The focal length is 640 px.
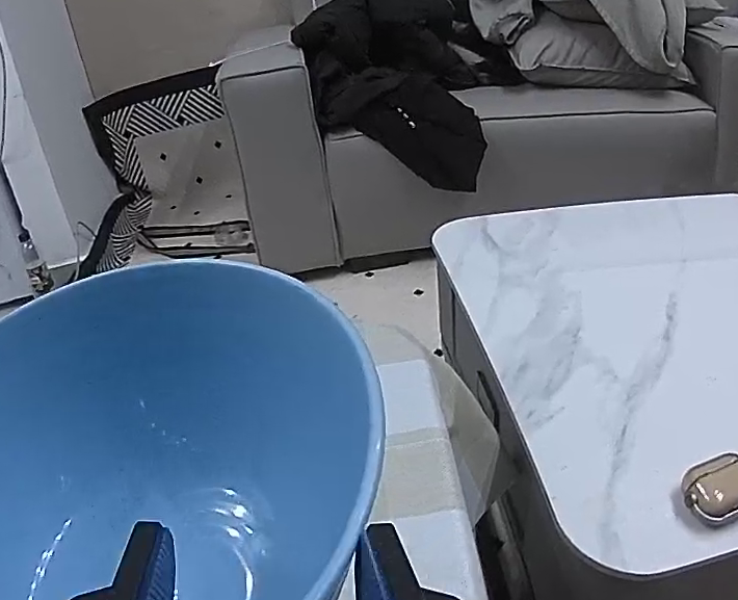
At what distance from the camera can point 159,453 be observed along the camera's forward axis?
20.3 cm

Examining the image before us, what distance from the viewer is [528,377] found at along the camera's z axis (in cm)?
67.4

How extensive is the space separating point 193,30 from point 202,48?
7.5 cm

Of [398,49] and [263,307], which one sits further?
[398,49]

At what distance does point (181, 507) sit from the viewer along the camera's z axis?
0.197 metres

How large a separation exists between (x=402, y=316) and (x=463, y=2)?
1.028 meters

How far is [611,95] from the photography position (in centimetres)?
163.3

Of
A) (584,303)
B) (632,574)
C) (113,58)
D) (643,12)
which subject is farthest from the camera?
(113,58)

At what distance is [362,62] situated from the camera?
1539mm

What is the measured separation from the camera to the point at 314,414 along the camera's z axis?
180 millimetres

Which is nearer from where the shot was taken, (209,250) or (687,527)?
(687,527)

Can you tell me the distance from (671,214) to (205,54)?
1.756m

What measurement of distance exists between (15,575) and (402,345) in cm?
43.7

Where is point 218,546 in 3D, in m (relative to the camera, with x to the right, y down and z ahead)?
(-0.047, 0.079, 0.189)

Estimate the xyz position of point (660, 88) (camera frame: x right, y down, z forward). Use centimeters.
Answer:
(86.9, -63.1, 166.4)

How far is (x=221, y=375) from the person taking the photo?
0.201m

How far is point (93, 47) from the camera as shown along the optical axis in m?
2.083

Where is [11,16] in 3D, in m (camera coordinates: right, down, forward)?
(-1.013, -0.898, 1.559)

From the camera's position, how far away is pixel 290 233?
166.5 centimetres

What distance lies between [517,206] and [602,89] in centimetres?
45.4

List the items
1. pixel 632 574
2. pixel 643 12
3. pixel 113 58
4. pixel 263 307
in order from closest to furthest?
1. pixel 263 307
2. pixel 632 574
3. pixel 643 12
4. pixel 113 58

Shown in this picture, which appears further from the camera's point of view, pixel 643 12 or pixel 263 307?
pixel 643 12

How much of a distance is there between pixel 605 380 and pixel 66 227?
1710 millimetres
